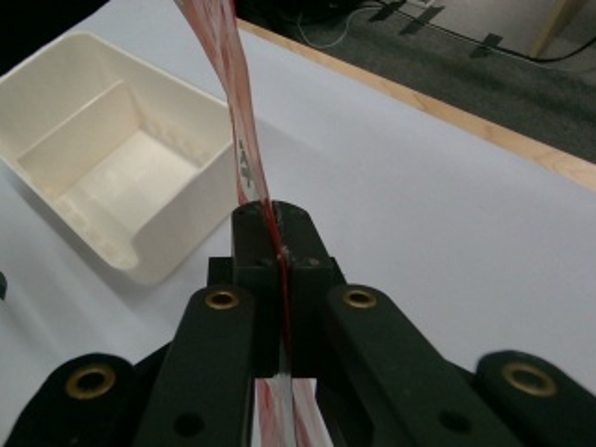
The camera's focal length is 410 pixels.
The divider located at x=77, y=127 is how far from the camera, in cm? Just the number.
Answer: 38.0
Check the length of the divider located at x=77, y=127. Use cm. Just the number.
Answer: 12.2
